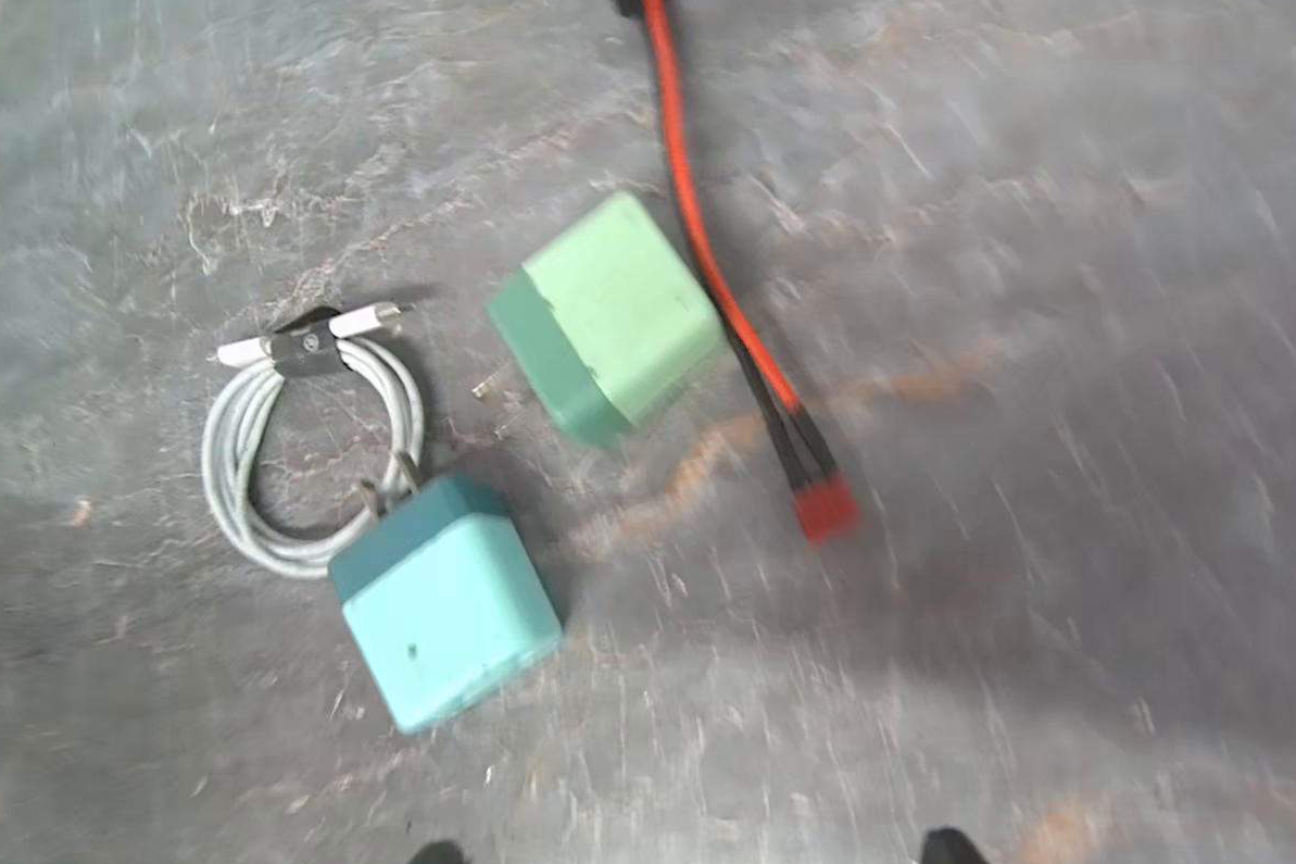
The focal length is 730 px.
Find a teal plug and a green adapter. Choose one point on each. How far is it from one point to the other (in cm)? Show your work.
Teal plug: at (450, 614), depth ≈ 17.2 cm
Green adapter: at (608, 324), depth ≈ 17.3 cm
Gap in the image plane ≈ 7.4 cm
Depth gap = 17.3 - 17.2 = 0.1 cm
Straight-line distance = sqrt(gap in the image plane^2 + depth gap^2) = sqrt(7.4^2 + 0.1^2) = 7.4 cm
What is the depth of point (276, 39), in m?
0.245
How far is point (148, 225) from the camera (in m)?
0.246
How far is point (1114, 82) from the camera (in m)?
0.180
